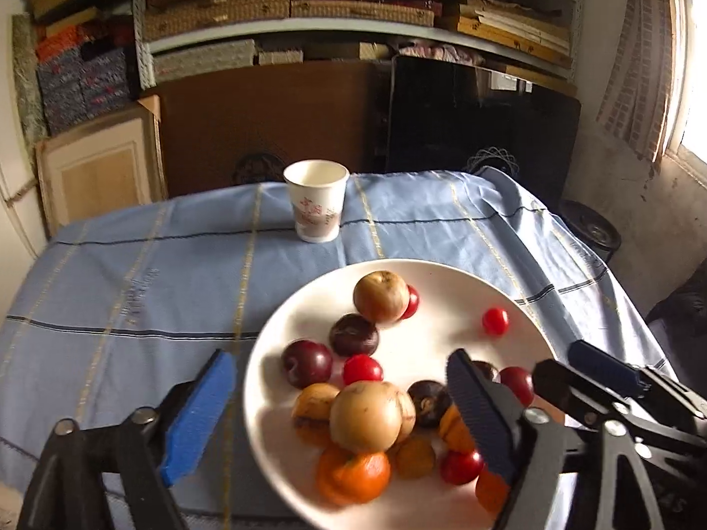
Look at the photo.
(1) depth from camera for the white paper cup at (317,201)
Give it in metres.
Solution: 0.331
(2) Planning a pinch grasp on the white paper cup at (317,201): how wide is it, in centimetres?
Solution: 6.1
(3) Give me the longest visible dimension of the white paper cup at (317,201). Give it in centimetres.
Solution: 10.4
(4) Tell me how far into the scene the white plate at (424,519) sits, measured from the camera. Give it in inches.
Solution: 5.9
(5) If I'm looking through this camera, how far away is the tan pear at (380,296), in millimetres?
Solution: 240
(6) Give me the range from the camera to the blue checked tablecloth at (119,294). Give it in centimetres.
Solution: 29.9
